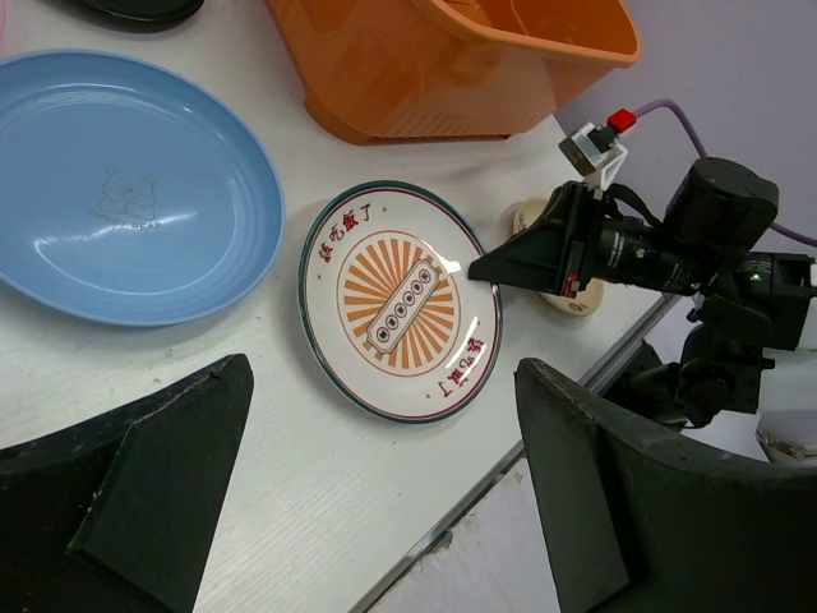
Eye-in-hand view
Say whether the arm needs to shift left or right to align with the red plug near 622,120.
right
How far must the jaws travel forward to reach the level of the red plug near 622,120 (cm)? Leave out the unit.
32.1
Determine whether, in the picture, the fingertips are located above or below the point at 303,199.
below
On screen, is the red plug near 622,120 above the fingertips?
yes
